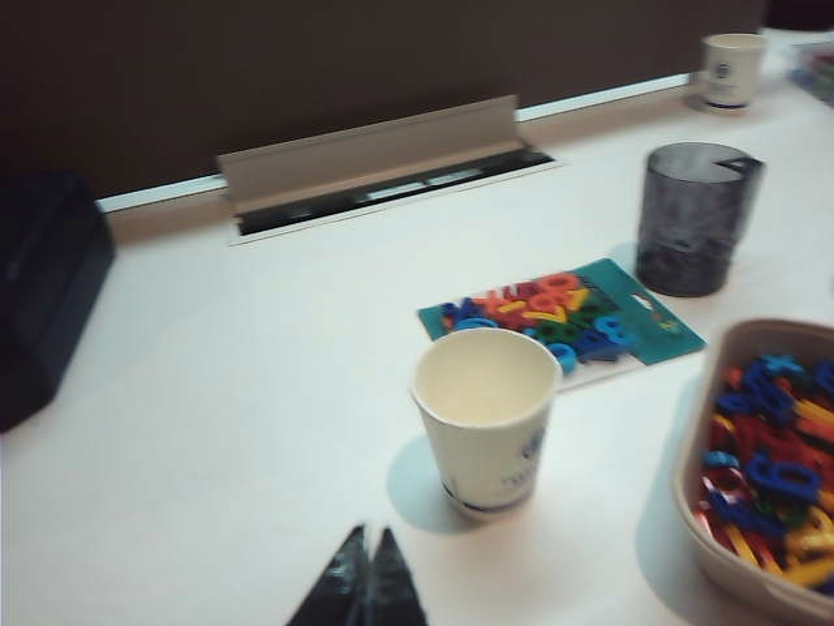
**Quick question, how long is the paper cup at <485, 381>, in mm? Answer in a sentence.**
The estimated length of the paper cup at <485, 381> is 98 millimetres.

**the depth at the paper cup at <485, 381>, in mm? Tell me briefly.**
The depth at the paper cup at <485, 381> is 329 millimetres.

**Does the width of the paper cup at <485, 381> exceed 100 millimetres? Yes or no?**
No

